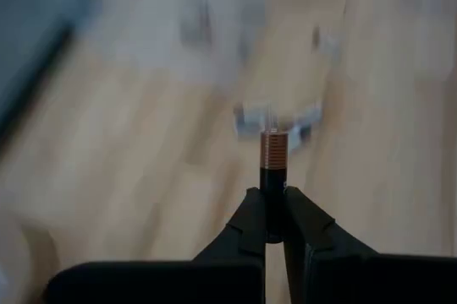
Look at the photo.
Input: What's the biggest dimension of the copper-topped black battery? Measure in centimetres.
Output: 4.0
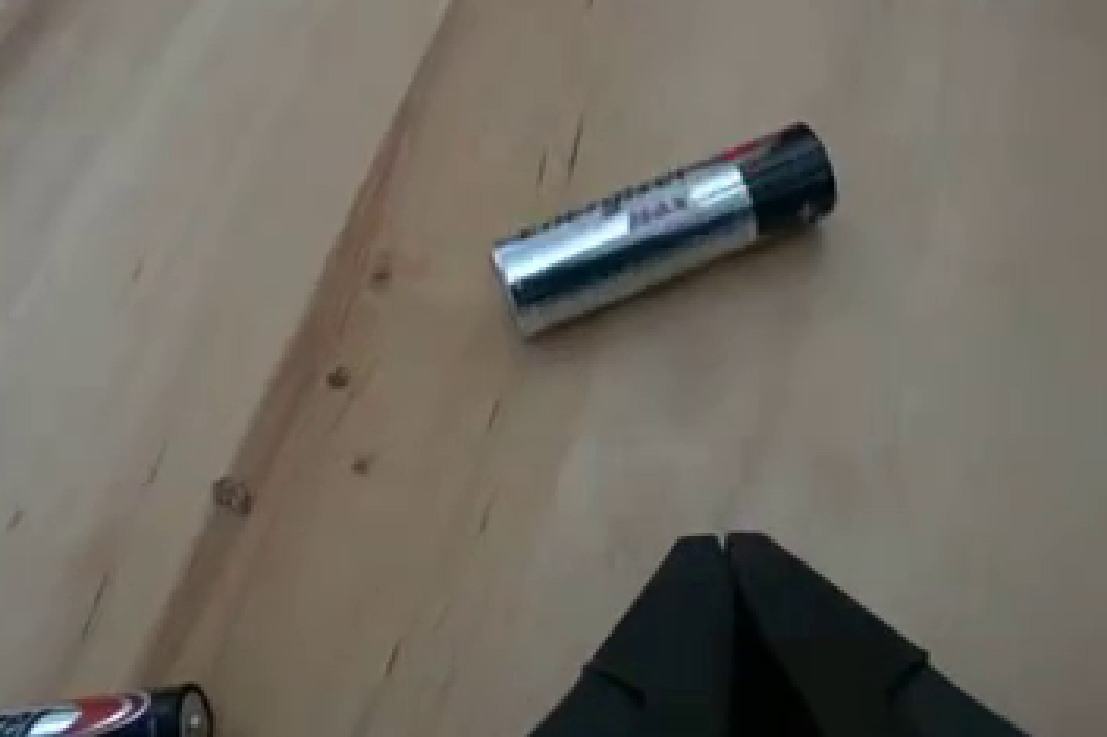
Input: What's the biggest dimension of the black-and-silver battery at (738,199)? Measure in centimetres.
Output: 4.9
